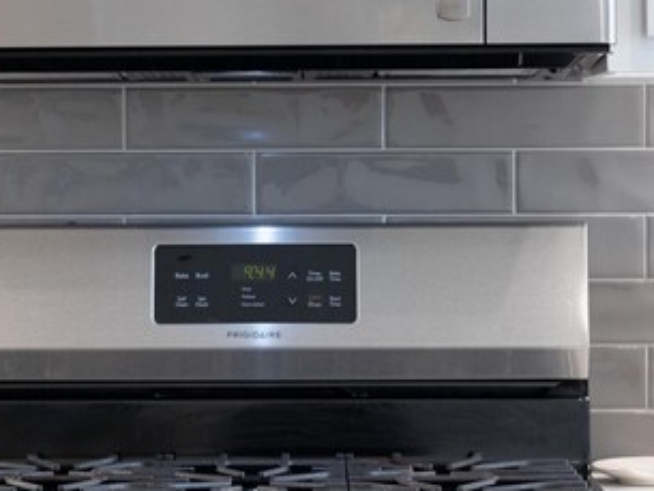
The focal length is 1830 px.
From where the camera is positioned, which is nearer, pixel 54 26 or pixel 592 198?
pixel 54 26

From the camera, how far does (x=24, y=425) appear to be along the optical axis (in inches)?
91.9

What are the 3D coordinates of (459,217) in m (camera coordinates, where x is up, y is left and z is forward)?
(0.04, -0.18, 2.44)

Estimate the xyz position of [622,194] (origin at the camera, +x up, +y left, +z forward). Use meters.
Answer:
(0.07, -0.39, 2.45)

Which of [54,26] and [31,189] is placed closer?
[54,26]

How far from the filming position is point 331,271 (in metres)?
2.36

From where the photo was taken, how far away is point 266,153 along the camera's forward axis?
244 centimetres

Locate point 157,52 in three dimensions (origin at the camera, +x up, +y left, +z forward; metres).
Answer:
(0.22, 0.19, 2.07)

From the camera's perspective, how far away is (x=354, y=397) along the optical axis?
2367 millimetres

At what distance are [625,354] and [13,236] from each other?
82 cm

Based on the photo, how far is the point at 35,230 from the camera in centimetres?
234

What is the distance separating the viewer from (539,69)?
2251 millimetres

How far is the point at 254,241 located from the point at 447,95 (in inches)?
12.9

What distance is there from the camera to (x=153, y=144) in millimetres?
2433

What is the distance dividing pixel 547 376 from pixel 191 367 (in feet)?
1.48

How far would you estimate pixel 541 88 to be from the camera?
8.01ft

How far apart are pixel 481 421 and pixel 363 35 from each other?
0.57 meters

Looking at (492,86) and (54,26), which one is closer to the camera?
(54,26)

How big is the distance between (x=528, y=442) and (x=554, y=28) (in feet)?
1.90

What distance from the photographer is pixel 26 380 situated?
7.64ft

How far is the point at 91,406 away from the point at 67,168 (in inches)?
12.8
